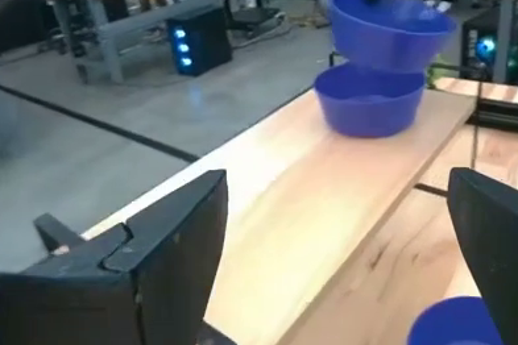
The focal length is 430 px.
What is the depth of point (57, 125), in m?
3.045
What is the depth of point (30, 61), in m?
4.674
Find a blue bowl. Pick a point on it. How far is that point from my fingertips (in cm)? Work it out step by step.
Where the fingertips would meet: pixel (342, 191), depth ≈ 11.0 cm
Blue bowl: pixel (345, 90), depth ≈ 49.7 cm
Forward = object depth - fingertip depth = 49.7 - 11.0 = 38.7 cm
Right of the fingertips ≈ 4.0 cm
Down from the fingertips ≈ -5.0 cm
Distance = √(forward² + right² + down²) = √(38.7² + 4.0² + (-5.0)²) = 39.2 cm
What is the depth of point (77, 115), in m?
3.189
